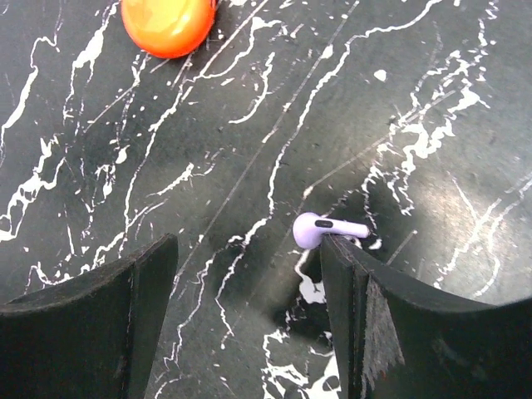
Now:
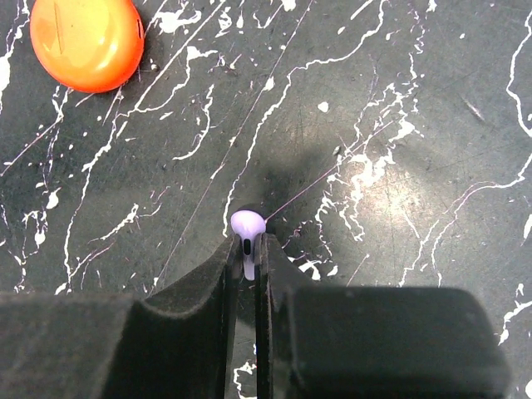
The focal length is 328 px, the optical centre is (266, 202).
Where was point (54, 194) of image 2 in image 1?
[123, 150]
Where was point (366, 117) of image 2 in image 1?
[426, 86]
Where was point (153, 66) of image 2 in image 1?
[220, 36]
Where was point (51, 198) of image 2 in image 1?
[121, 154]
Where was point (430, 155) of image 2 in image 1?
[495, 127]
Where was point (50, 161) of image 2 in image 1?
[124, 121]
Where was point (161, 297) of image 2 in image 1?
on the gripper
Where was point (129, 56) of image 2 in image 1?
[200, 24]
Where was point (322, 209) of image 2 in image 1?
[370, 179]
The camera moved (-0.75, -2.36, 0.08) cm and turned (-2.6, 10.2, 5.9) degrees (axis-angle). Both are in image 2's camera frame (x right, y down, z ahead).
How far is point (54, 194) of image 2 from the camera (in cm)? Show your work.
In image 1: (123, 150)
Lens distortion: small
Without the rotation = (123, 150) rotated by (2.6, -10.2, -5.9) degrees = (39, 148)
Disparity in y = 148 - 194 = -46 px
Pixels from centre = 148 - 202 = -54 px
Depth = (focal length * move down - pixels from centre * move ahead) / disparity = (328 * (-2.36) - (-54) * 0.08) / (-46) = (-774.08 - (-4.32)) / (-46) = -769.76 / (-46) = 16.7 cm
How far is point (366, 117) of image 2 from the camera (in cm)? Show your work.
In image 1: (426, 86)
Lens distortion: small
Without the rotation = (426, 86) rotated by (2.6, -10.2, -5.9) degrees = (348, 65)
Disparity in y = 65 - 117 = -52 px
Pixels from centre = 65 - 202 = -137 px
Depth = (focal length * move down - pixels from centre * move ahead) / disparity = (328 * (-2.36) - (-137) * 0.08) / (-52) = (-774.08 - (-10.96)) / (-52) = -763.12 / (-52) = 14.7 cm
